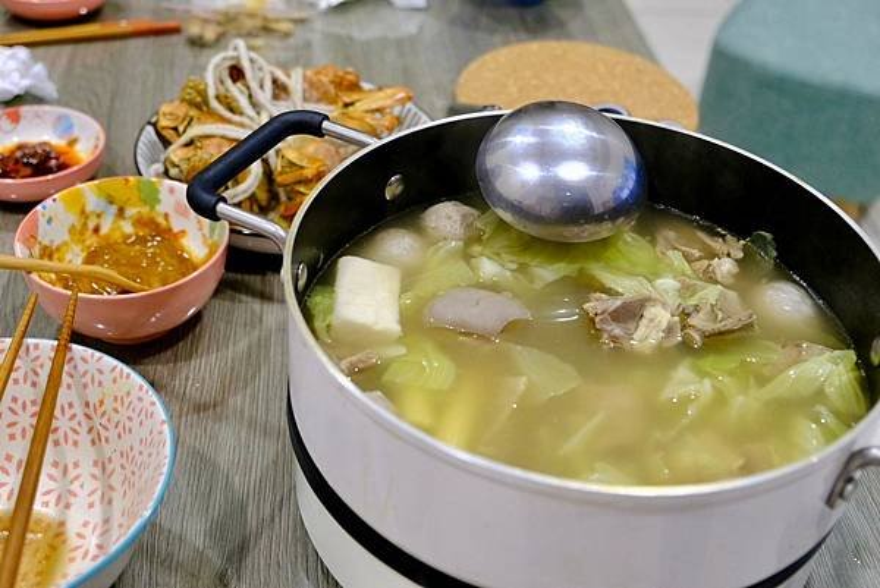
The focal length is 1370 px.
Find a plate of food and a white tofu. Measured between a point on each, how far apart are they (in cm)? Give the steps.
Plate of food: at (253, 104), depth: about 85.0 cm
White tofu: at (365, 302), depth: about 62.8 cm
Offset in the image plane: about 14.6 cm
Depth offset = 85.0 - 62.8 = 22.2 cm
Distance = sqrt(offset in the image plane^2 + depth offset^2) = sqrt(14.6^2 + 22.2^2) = 26.6 cm
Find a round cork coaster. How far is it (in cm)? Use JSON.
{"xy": [575, 79], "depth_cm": 103.6}
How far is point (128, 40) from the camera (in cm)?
103.1
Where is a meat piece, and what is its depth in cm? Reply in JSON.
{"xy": [474, 311], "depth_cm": 63.4}
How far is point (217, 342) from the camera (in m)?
0.723
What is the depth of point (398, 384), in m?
0.601
